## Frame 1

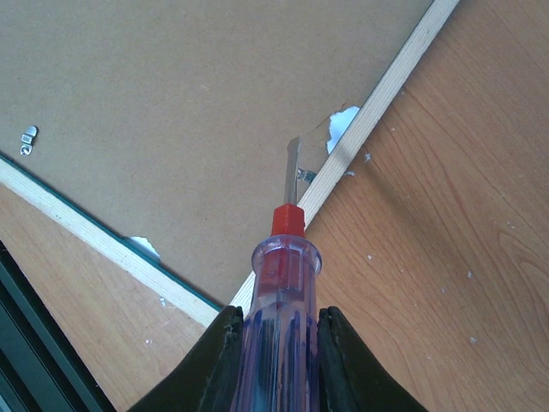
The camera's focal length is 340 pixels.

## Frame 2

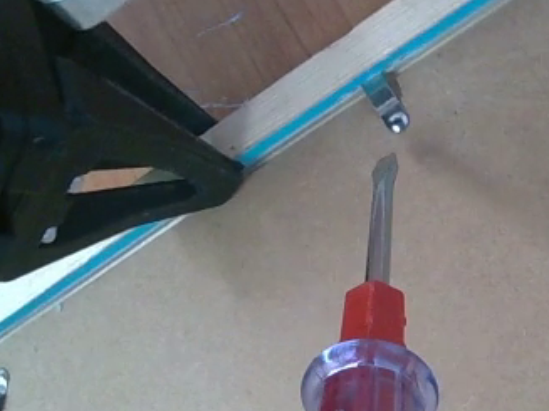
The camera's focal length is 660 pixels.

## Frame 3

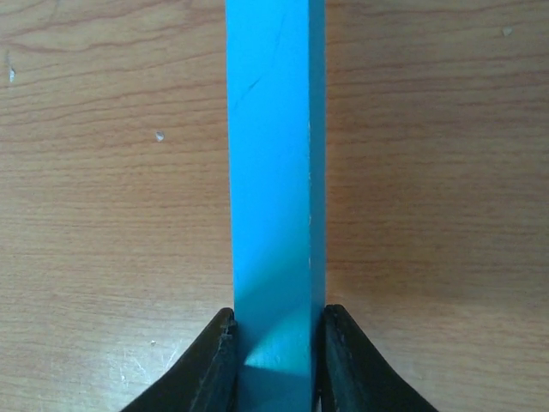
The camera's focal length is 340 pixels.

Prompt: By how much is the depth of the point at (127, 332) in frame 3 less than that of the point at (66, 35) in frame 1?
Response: 123 mm

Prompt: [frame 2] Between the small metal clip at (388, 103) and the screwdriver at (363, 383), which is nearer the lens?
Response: The screwdriver

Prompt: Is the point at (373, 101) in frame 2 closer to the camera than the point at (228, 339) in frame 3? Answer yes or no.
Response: No

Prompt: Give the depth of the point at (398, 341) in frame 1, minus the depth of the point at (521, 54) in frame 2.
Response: 39 mm

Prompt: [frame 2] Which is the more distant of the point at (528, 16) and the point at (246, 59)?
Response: The point at (246, 59)

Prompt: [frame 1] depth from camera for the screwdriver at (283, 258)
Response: 107 mm

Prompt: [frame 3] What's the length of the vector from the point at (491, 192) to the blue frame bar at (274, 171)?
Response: 65 mm

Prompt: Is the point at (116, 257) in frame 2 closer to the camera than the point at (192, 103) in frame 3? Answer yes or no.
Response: No

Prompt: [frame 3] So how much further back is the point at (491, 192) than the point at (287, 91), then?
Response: 21 mm

